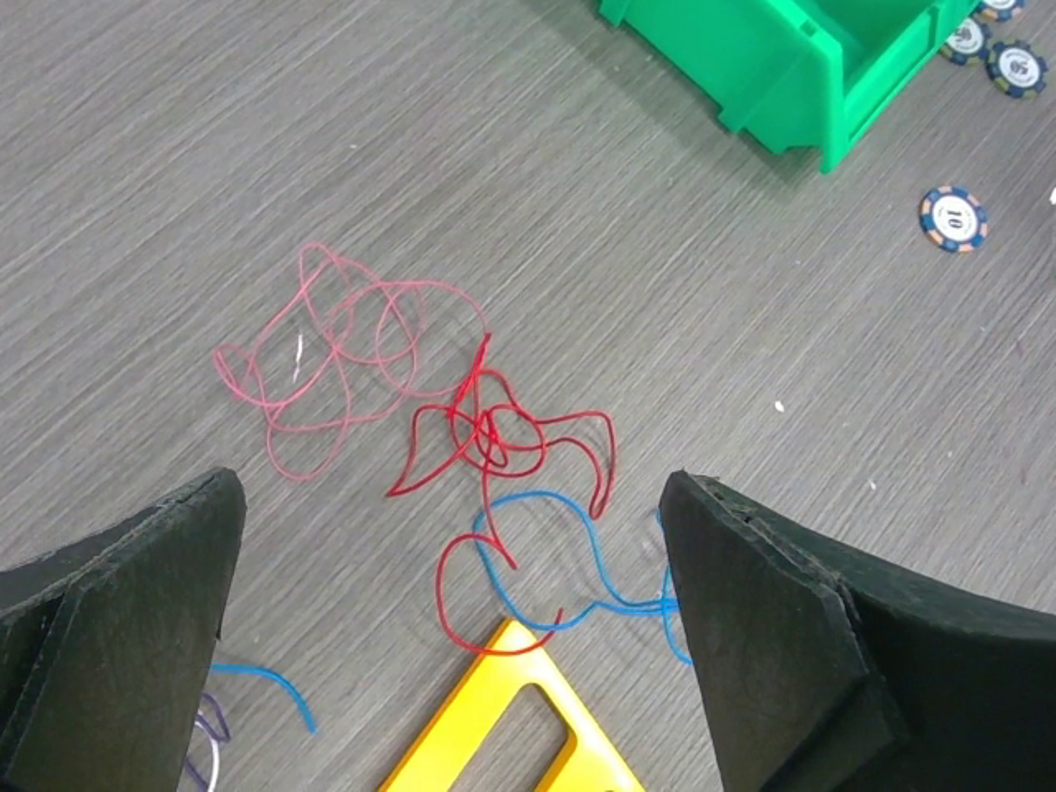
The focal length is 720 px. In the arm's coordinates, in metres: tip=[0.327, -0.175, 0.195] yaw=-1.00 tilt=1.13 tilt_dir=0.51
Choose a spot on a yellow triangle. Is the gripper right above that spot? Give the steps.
Yellow triangle: pixel (489, 702)
Going straight down, the gripper lands at: (422, 538)
Gap right in the image ≈ 0.028 m
Gap up in the image ≈ -0.069 m
Image right, in the arm's axes = (cos(yaw), sin(yaw)) = (cos(-1.00), sin(-1.00)) = (0.540, -0.841)
Image up, in the arm's axes = (-sin(yaw), cos(yaw)) = (0.841, 0.540)
Move = gap right * image right + gap up * image up = 0.028 * (0.540, -0.841) + (-0.069) * (0.841, 0.540) = (-0.043, -0.061) m
Target = tip + move = (0.327, -0.175) + (-0.043, -0.061) = (0.284, -0.236) m
Length of the move = sqrt((-0.043)^2 + (-0.061)^2) = 0.075 m
Lined up (within 0.02 m)? 0.075 >= 0.02, so no
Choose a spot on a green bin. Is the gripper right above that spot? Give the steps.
Green bin: pixel (804, 65)
Going straight down, the gripper lands at: (422, 538)
Gap right in the image ≈ 0.174 m
Gap up in the image ≈ 0.215 m
Image right, in the arm's axes = (cos(yaw), sin(yaw)) = (cos(-1.00), sin(-1.00)) = (0.540, -0.841)
Image up, in the arm's axes = (-sin(yaw), cos(yaw)) = (0.841, 0.540)
Move = gap right * image right + gap up * image up = 0.174 * (0.540, -0.841) + 0.215 * (0.841, 0.540) = (0.275, -0.030) m
Target = tip + move = (0.327, -0.175) + (0.275, -0.030) = (0.602, -0.205) m
Length of the move = sqrt(0.275^2 + (-0.030)^2) = 0.277 m
Lined up (within 0.02 m)? 0.277 >= 0.02, so no
